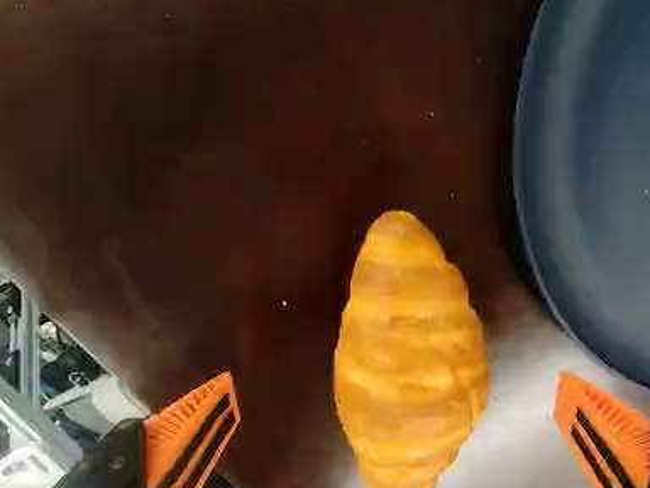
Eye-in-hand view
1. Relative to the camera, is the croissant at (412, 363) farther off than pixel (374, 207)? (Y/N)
N
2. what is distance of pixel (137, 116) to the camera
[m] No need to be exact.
about 0.18 m
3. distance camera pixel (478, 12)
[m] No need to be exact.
about 0.16 m
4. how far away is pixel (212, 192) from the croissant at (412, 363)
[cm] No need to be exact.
about 11 cm
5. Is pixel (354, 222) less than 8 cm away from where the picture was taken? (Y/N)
N
